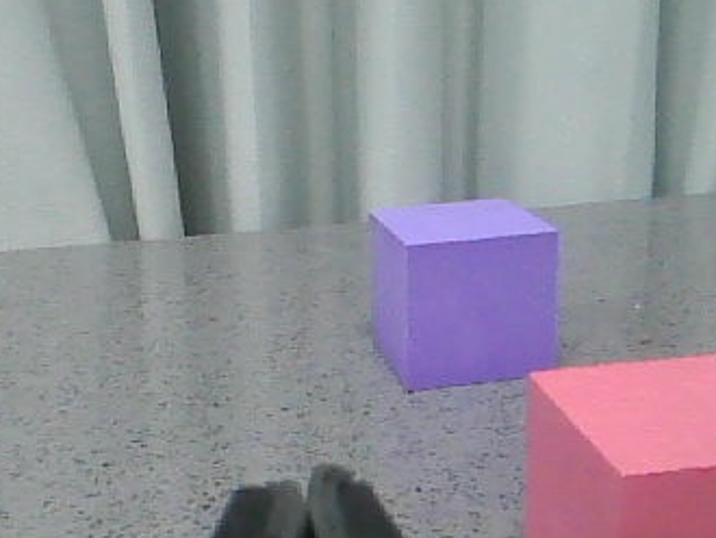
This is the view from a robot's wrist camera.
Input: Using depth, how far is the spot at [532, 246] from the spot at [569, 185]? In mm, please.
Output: 302 millimeters.
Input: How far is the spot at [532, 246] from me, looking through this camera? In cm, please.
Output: 41.0 centimeters.
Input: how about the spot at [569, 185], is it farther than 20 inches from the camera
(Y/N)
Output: Y.
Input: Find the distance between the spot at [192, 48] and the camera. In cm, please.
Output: 64.7 centimeters.
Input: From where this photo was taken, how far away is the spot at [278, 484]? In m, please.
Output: 0.115 meters.
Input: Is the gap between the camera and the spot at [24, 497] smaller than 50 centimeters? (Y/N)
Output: Y.
